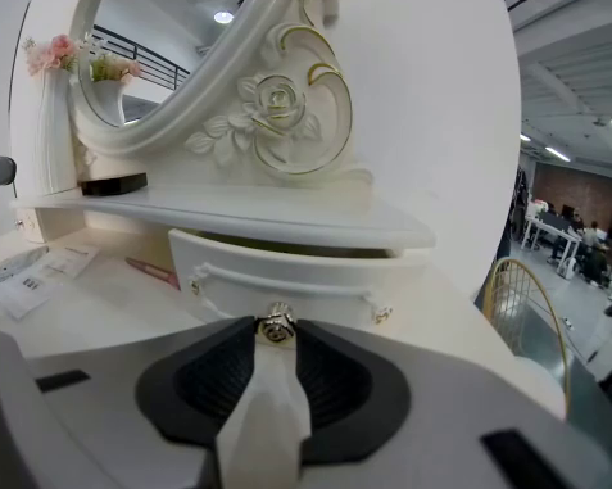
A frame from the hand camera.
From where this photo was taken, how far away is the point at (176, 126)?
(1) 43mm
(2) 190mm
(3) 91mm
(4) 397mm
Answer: 2
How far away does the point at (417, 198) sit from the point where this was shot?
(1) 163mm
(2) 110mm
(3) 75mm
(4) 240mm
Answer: 4
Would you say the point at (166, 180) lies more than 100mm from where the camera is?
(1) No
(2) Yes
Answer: 2
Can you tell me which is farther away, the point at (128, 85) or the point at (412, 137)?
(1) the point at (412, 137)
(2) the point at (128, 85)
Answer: 2
